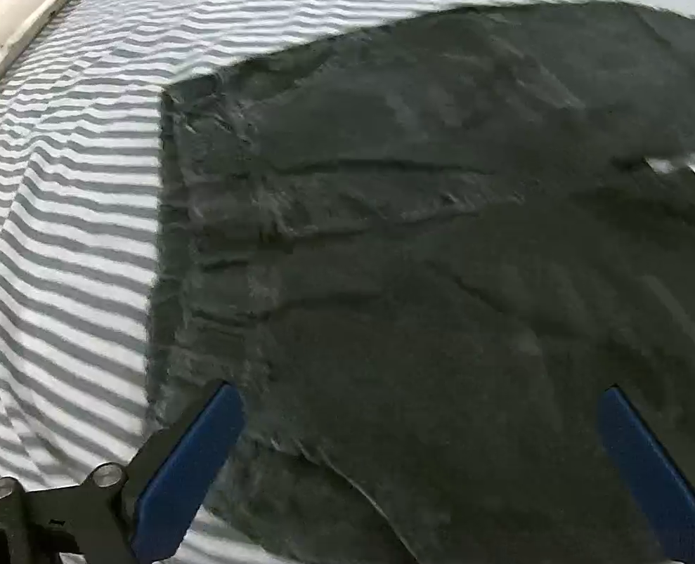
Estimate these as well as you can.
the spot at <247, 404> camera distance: 21.0 cm
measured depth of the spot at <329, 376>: 21.1 cm
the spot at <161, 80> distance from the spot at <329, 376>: 31.7 cm
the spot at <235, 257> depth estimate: 24.6 cm
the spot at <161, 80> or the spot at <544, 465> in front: the spot at <544, 465>
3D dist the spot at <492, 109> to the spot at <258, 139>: 16.6 cm
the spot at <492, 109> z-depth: 27.9 cm
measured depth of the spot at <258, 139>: 28.5 cm
